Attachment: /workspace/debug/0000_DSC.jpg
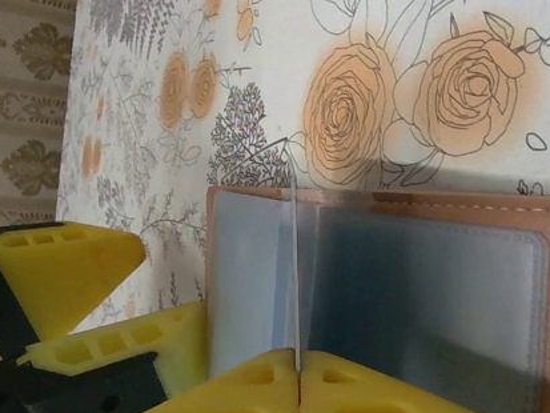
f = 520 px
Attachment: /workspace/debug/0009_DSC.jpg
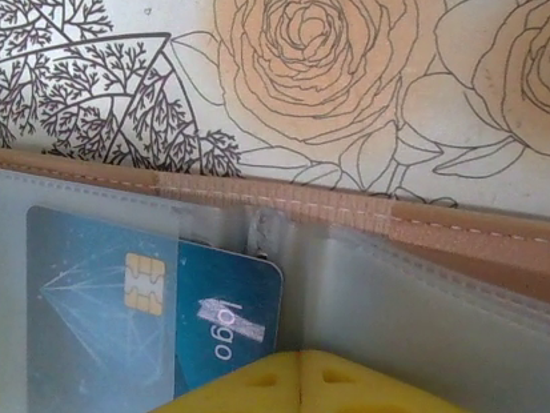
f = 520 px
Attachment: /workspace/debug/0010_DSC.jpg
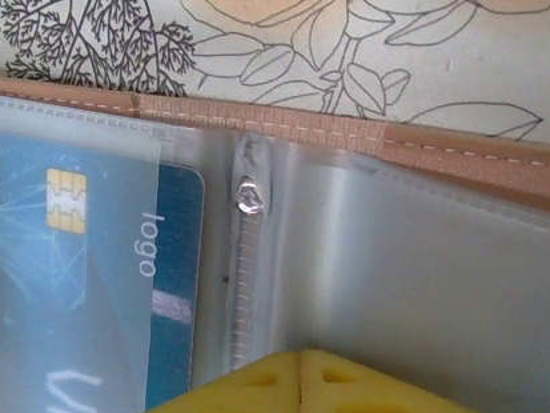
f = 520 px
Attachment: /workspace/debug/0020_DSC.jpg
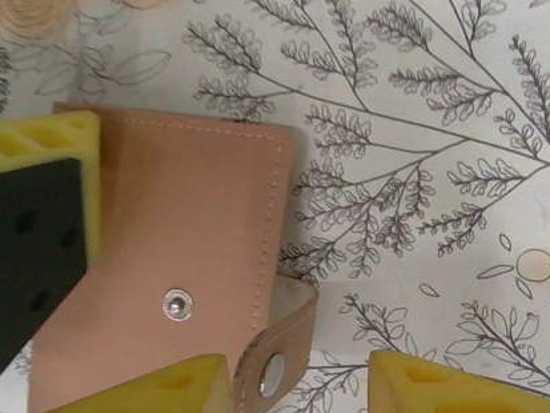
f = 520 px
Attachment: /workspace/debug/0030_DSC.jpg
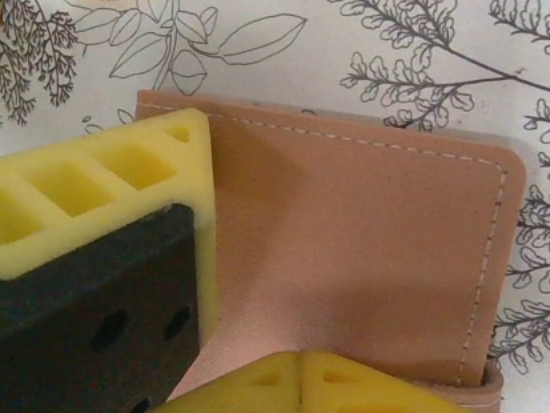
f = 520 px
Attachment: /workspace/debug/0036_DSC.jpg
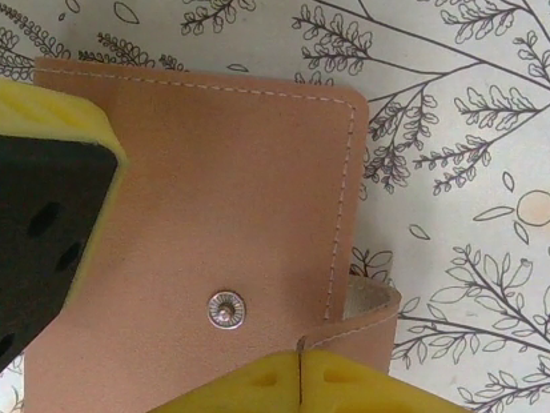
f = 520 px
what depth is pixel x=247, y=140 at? 11.4 centimetres
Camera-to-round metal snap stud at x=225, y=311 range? 12.2 centimetres
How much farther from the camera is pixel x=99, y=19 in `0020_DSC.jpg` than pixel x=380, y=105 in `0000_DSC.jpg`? 3.1 centimetres
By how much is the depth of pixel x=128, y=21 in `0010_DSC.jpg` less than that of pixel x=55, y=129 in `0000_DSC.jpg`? 54.2 centimetres
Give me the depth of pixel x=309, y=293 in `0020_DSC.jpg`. 14.5 centimetres
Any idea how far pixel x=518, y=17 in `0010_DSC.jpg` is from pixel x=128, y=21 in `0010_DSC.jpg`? 6.9 centimetres
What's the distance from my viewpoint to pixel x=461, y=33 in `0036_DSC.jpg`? 11.3 centimetres
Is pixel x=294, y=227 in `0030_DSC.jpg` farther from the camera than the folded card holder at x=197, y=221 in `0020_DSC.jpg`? No
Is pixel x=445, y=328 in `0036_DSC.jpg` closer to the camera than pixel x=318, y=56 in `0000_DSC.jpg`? Yes
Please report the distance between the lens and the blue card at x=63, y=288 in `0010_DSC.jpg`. 11.2 centimetres
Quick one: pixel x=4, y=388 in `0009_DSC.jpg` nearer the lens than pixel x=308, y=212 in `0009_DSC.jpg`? No
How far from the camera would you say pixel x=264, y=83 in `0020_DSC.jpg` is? 14.7 centimetres
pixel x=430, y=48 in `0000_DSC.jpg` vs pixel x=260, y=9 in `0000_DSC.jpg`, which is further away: Pixel x=260, y=9 in `0000_DSC.jpg`
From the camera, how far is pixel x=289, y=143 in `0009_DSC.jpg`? 9.3 centimetres
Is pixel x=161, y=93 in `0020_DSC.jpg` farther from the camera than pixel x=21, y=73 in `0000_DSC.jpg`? No
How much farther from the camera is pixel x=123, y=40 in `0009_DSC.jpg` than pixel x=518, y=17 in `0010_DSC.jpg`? 3.0 centimetres
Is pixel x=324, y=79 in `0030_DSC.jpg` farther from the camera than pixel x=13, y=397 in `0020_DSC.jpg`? No
